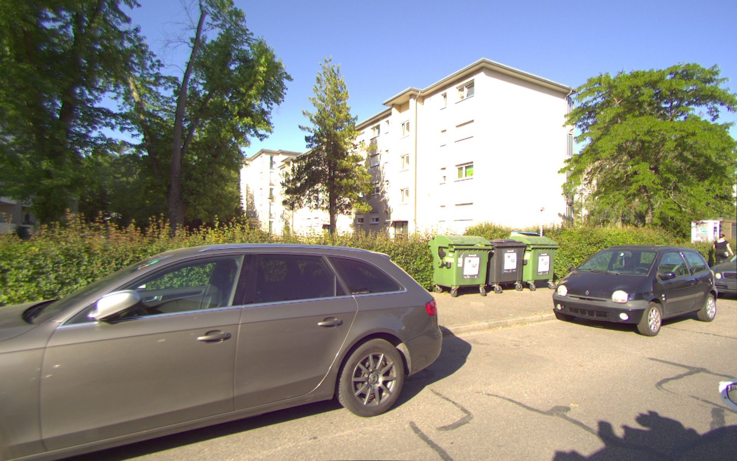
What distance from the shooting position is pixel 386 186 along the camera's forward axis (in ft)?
114

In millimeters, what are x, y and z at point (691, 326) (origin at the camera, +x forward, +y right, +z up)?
(6600, 5600, -1567)

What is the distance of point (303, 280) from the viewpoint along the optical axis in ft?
13.2

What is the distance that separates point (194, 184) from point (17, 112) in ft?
24.1

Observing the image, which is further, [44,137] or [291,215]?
[291,215]

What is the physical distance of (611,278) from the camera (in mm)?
6407

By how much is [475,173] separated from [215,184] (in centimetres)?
1579

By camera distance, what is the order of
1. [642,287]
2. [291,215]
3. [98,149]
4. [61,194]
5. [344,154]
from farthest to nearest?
[291,215], [344,154], [98,149], [61,194], [642,287]

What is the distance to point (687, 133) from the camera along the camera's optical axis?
18.2 m

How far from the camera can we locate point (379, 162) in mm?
35156

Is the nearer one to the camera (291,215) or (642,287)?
(642,287)

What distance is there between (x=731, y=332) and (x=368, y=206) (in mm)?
25206

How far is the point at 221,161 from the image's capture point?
65.8 ft

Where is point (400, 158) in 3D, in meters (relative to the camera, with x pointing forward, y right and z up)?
(31.89, 2.48, 6.02)

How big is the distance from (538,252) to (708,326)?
4185 mm

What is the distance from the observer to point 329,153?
27.7m

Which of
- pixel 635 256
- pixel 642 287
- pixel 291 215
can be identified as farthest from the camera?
pixel 291 215

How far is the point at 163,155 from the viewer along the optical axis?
1874cm

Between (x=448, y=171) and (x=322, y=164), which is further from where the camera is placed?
(x=322, y=164)

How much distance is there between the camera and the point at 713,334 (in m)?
6.07

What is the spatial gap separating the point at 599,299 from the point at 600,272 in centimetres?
57

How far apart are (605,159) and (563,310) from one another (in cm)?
2055

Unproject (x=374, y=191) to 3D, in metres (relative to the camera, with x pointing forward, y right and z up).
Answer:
(36.08, 0.30, 3.85)
